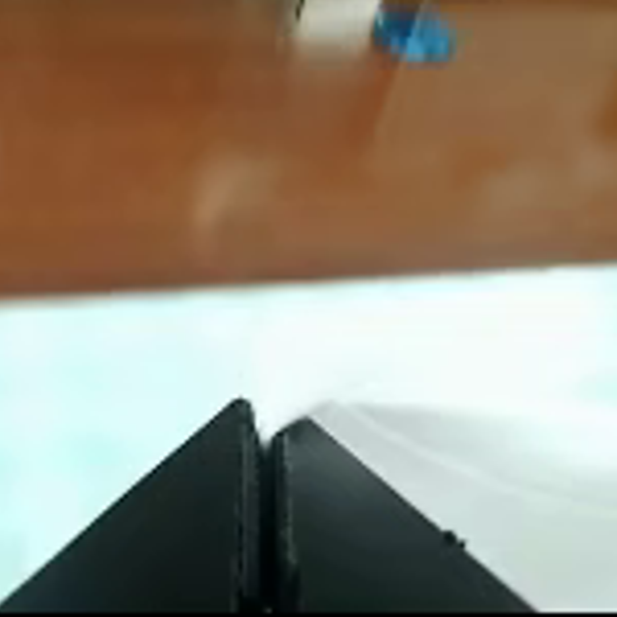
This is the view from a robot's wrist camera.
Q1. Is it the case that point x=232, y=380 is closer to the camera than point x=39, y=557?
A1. no

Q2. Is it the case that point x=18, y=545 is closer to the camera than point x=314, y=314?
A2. yes

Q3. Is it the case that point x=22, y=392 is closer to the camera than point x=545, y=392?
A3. yes

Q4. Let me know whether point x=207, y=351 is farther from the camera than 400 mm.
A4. yes

